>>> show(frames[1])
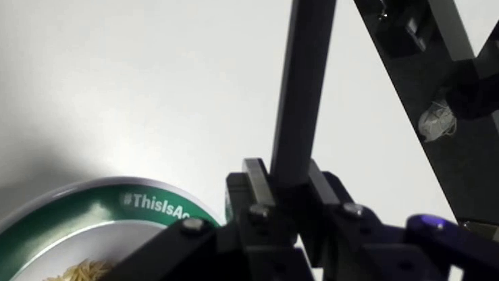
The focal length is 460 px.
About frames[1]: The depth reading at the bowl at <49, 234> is 17.5 centimeters.
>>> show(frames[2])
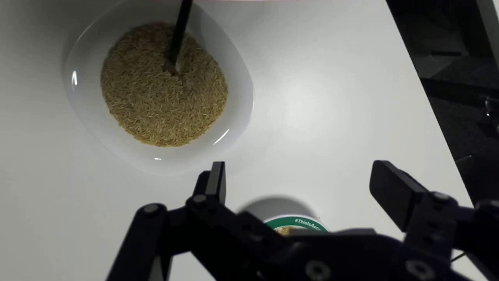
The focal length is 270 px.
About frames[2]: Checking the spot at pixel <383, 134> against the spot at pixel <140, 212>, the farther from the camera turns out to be the spot at pixel <383, 134>.
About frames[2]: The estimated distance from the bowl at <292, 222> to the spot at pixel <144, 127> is 25.4 centimeters.
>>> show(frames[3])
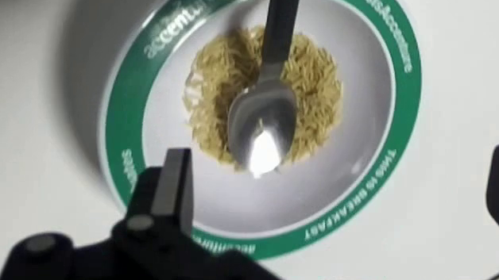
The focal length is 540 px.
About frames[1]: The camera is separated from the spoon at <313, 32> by 13.5 centimeters.
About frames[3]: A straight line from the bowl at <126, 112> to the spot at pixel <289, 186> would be 11.4 centimeters long.
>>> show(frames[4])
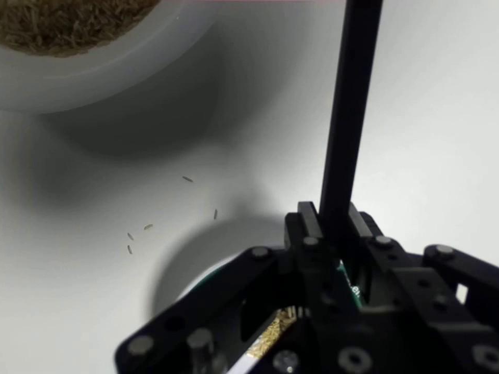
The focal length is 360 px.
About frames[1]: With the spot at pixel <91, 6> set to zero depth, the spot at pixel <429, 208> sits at 23.1 centimeters.
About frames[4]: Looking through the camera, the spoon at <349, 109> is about 13.2 centimeters away.
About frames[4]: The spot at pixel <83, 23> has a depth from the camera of 22.1 centimeters.
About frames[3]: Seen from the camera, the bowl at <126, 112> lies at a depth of 22.7 centimeters.
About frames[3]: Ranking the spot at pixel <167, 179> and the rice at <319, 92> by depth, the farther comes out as the rice at <319, 92>.
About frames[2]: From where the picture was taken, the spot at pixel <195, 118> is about 36.5 centimeters away.
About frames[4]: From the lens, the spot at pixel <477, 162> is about 29.0 centimeters away.
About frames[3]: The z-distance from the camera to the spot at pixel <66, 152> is 27.7 centimeters.
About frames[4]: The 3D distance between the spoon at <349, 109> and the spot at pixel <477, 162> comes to 21.9 centimeters.
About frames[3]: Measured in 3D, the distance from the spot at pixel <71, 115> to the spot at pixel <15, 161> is 3.6 centimeters.
